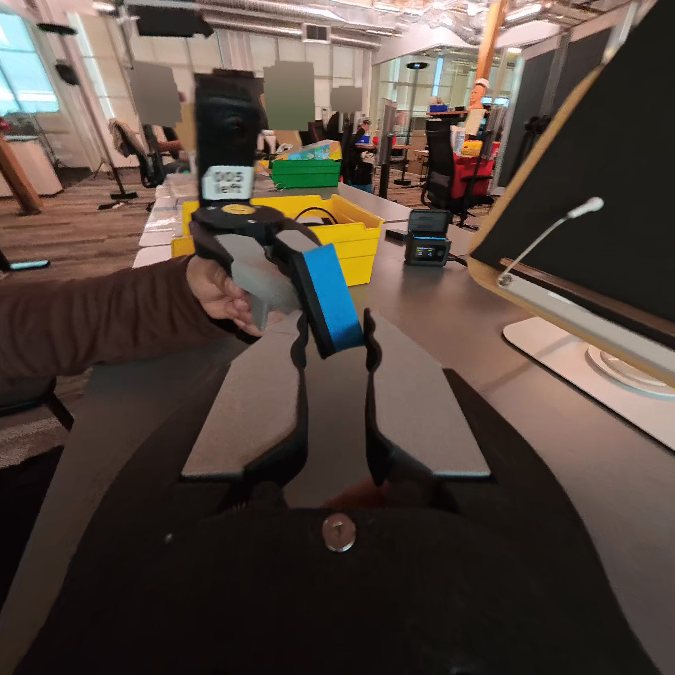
| the point at (167,452) range from camera | 6.7 cm |
| viewer distance to the point at (263,339) | 10.8 cm |
| the point at (355,174) camera distance | 398.9 cm |
| sensor-to-point at (149,665) distance | 3.7 cm |
| the point at (71,195) vs the point at (198,125) farther | The point at (71,195) |
